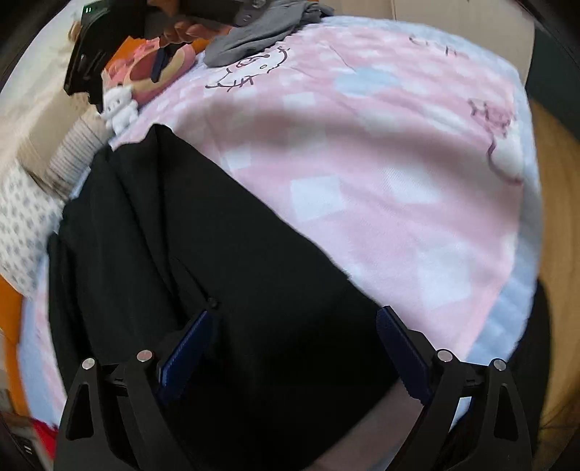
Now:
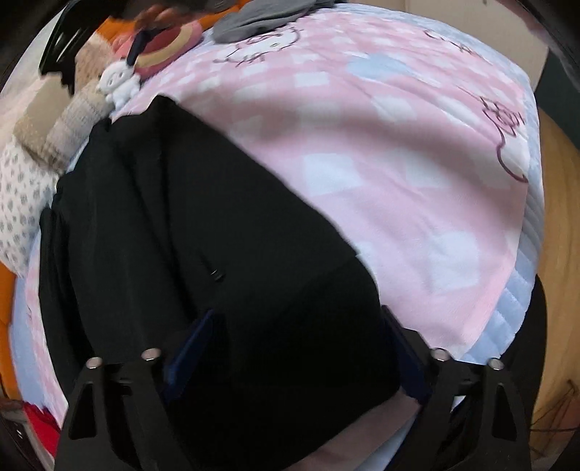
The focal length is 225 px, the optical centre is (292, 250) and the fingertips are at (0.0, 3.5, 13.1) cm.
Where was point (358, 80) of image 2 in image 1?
[344, 97]
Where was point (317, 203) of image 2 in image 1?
[306, 230]
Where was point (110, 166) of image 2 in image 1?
[111, 195]
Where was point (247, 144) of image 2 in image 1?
[237, 172]
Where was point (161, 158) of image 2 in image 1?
[158, 188]
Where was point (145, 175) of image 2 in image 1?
[144, 204]
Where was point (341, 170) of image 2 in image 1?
[329, 193]
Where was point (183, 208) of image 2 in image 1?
[180, 240]
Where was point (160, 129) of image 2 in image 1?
[157, 157]
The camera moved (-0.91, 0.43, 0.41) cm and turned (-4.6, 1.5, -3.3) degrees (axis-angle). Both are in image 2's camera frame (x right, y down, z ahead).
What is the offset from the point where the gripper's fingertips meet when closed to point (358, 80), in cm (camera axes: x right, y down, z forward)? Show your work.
Same point in image 1: (344, 97)
Lens distortion: too large to triangulate
Depth ≈ 17.7 cm
Right of the camera ≈ 6.9 cm
Down from the camera ≈ -17.8 cm
From the fingertips = (right, down, depth) − fingertips = (6.9, -17.8, 17.7) − (0.0, 3.5, 13.1) = (6.9, -21.3, 4.6) cm
Is that point where the fingertips would close? no
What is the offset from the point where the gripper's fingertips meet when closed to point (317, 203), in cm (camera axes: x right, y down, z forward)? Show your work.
Same point in image 1: (306, 230)
Lens distortion: small
Without the rotation = (306, 230) rotated by (4.6, -1.5, 3.3) degrees = (302, 212)
Shift in x = 302 − 317 = -15 px
Pixels from centre = 302 − 292 = 10 px
Depth = (focal length × move right − pixels from centre × move ahead) ÷ shift = (225 × (-0.91) − 10 × 0.41) ÷ (-15) = (-204.75 − 4.1) ÷ (-15) = -208.85 ÷ (-15) = 13.9 cm
Right of the camera = (x − centre x) × depth ÷ focal length = (317 − 292) × 13.9 ÷ 225 = 1.5 cm
Down from the camera = (y − centre y) × depth ÷ focal length = (203 − 250) × 13.9 ÷ 225 = -2.9 cm
From the fingertips = (right, down, depth) − fingertips = (1.5, -2.9, 13.9) − (0.0, 3.5, 13.1) = (1.5, -6.4, 0.8) cm
Is that point where the fingertips would close? no
